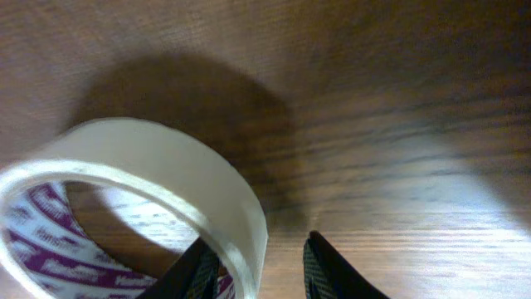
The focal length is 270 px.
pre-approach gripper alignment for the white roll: 0.035 m left, 0.041 m up.
